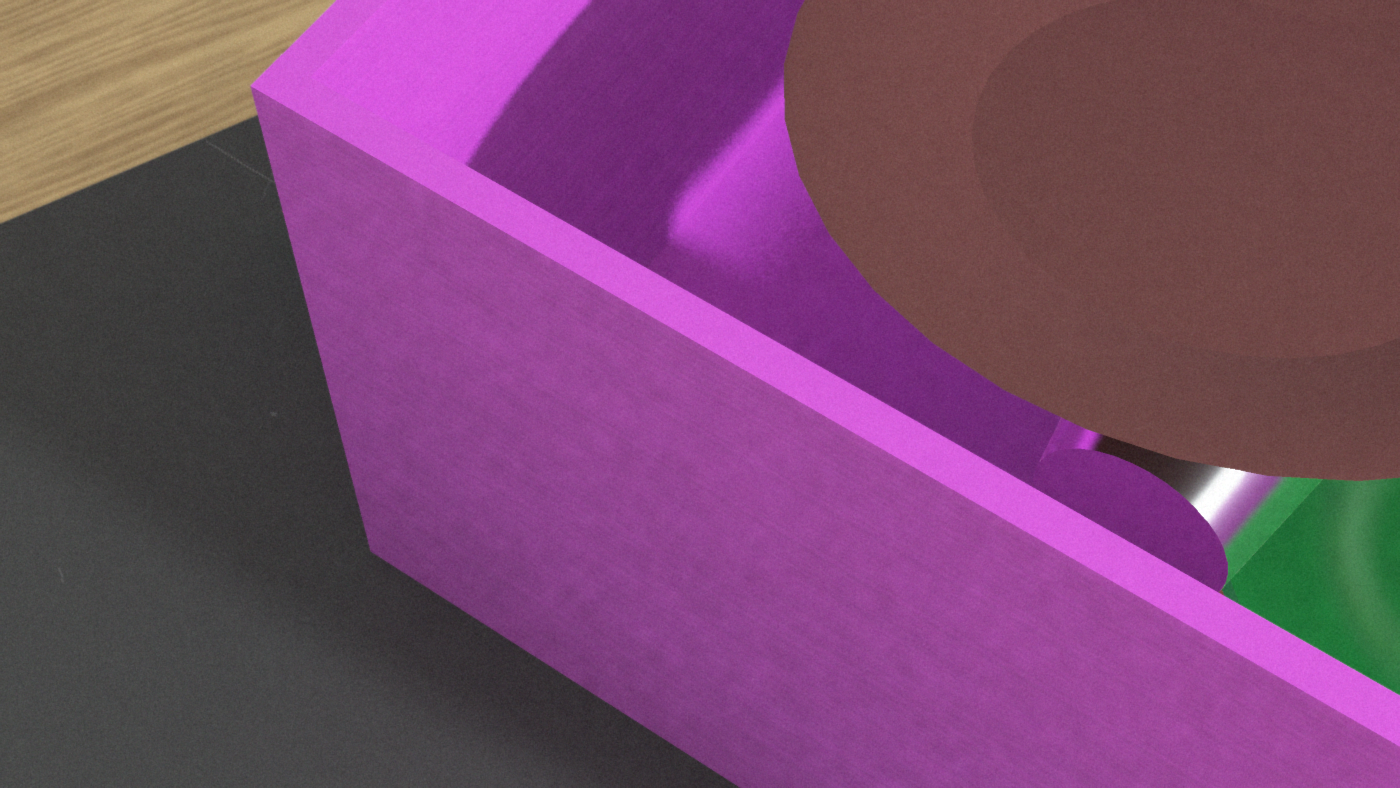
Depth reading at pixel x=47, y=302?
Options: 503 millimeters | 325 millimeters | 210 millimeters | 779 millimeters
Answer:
779 millimeters
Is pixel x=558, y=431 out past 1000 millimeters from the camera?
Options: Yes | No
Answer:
No
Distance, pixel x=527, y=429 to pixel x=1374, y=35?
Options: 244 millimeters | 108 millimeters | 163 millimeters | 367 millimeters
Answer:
244 millimeters
